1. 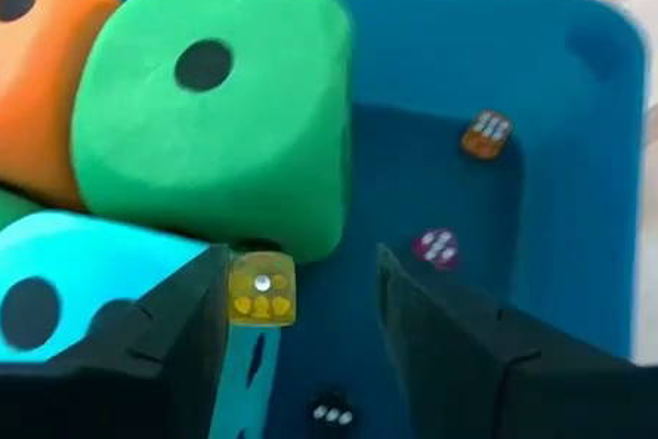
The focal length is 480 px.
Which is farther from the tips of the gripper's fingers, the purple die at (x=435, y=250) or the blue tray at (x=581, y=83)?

blue tray

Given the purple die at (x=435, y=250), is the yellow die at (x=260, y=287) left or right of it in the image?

left

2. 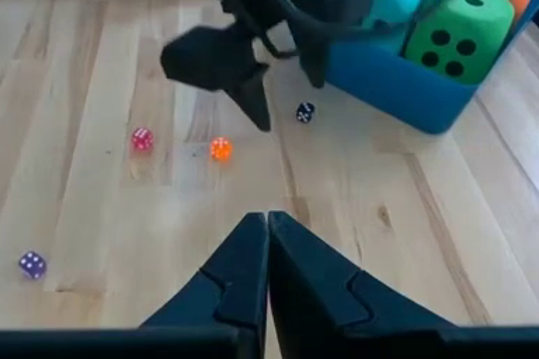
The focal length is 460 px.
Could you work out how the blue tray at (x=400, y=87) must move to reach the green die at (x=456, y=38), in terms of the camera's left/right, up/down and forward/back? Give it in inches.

2.2 to the right; 1.9 up; 0.3 forward

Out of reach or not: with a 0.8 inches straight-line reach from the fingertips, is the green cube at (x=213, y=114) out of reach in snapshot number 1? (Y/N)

Y

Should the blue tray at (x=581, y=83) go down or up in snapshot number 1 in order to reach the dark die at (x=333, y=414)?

down

